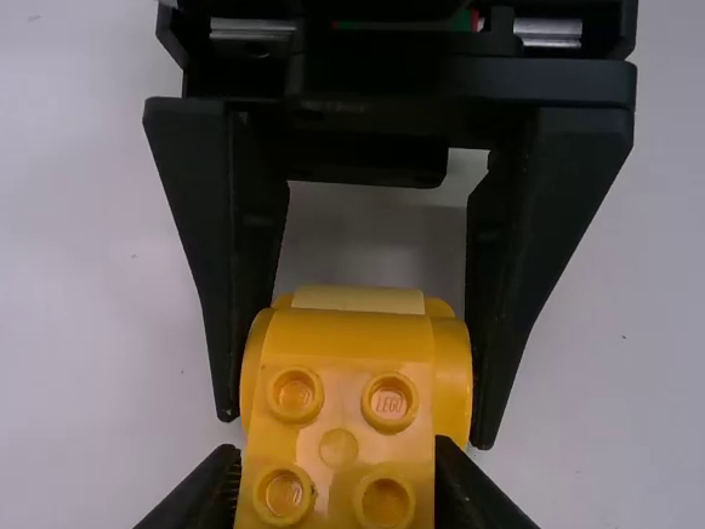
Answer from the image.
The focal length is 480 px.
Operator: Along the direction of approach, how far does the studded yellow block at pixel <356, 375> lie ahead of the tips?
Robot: That'd be 0.6 cm.
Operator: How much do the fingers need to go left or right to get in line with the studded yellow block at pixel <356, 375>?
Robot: Roughly 0.5 cm right.
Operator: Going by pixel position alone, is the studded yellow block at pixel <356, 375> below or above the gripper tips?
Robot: In the photo, the studded yellow block at pixel <356, 375> is above the gripper tips.
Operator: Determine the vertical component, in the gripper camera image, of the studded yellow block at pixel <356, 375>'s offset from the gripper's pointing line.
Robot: Moving 1.8 cm up aligns it.
